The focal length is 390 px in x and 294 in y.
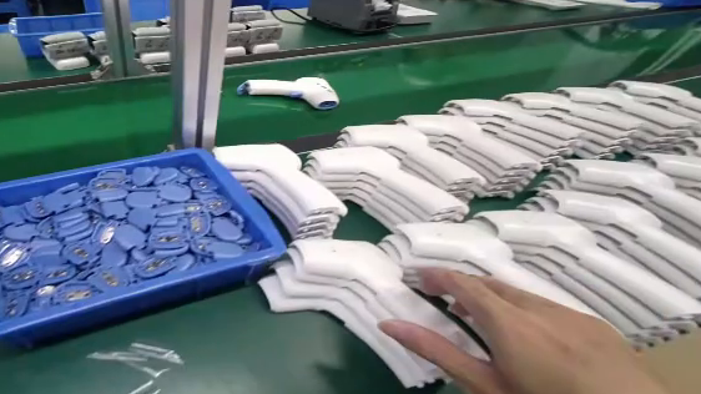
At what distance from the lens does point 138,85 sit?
0.626 m

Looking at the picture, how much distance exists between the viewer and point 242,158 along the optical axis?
16.54 inches

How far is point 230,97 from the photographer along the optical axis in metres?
0.657

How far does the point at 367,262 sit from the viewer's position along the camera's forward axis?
0.365 m

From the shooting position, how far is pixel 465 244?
1.305ft

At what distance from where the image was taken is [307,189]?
1.311 feet

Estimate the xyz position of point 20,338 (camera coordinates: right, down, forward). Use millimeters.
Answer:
(-251, 157, 255)

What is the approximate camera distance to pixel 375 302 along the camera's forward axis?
352mm

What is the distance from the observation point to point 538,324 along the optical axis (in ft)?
0.834

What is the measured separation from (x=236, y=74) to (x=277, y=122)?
408 millimetres

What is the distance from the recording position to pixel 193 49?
29.7cm

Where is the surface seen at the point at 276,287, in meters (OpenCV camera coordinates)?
(-0.063, 0.104, 0.354)

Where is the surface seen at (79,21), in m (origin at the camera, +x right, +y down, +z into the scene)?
(-0.549, -0.508, 0.655)
